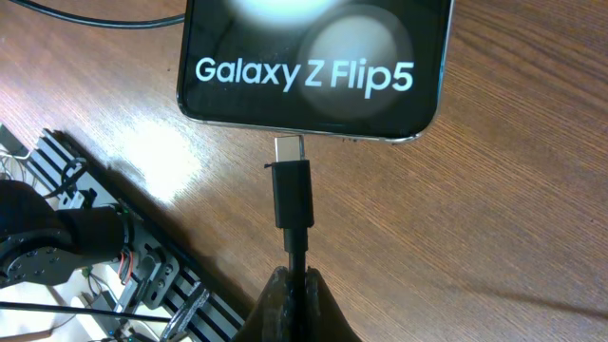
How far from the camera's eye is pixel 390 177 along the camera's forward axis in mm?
286

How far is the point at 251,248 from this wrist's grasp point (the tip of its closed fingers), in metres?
0.249

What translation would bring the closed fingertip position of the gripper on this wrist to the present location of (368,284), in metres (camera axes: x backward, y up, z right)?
(-0.194, -0.072, 0.063)

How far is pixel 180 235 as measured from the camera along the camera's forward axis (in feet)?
1.199

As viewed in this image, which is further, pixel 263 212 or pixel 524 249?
pixel 263 212

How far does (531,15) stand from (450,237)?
19.7cm

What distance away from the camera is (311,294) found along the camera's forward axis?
0.073 metres

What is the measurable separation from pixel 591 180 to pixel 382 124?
0.259m

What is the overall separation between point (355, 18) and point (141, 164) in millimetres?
386

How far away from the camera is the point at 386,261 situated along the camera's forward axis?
0.933 ft

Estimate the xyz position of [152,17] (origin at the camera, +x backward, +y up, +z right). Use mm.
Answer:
(-398, 199, -194)

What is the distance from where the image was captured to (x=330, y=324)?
60 mm

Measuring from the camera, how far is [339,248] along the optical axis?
0.984ft

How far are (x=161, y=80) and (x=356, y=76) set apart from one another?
376mm

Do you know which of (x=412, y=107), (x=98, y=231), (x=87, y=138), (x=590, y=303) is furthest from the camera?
(x=87, y=138)

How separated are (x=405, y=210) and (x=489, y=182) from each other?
2.87 inches

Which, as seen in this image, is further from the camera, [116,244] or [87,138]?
[87,138]

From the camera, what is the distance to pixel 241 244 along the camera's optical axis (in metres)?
0.337

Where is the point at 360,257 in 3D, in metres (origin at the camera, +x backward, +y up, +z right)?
(-0.292, -0.083, 0.056)

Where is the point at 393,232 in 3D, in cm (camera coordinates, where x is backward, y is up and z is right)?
(-28.3, -5.7, 8.5)

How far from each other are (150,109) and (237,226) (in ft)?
0.628

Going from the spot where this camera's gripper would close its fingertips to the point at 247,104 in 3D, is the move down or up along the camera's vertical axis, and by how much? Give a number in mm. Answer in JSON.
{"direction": "up", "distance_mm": 53}

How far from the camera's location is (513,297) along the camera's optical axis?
0.816 ft

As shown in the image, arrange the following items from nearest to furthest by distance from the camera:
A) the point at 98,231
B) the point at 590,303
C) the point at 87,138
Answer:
the point at 590,303, the point at 98,231, the point at 87,138

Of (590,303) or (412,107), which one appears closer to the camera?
(412,107)

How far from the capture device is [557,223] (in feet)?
0.790

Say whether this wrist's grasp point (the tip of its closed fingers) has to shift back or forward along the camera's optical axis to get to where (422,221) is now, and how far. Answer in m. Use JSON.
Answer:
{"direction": "forward", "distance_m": 0.180}
